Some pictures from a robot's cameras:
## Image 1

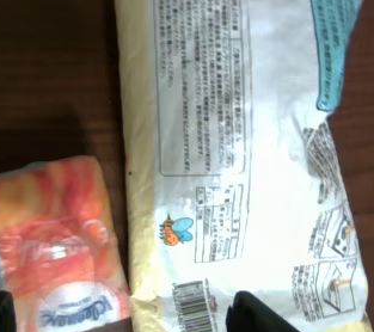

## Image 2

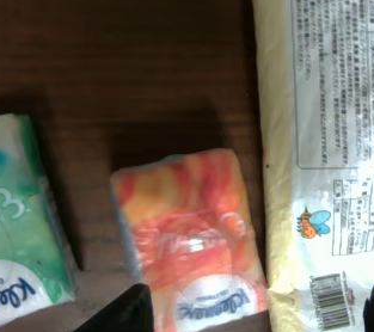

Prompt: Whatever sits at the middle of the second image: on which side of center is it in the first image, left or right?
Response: Left.

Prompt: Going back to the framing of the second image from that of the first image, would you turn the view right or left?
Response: Left.

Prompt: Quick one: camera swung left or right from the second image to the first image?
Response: Right.

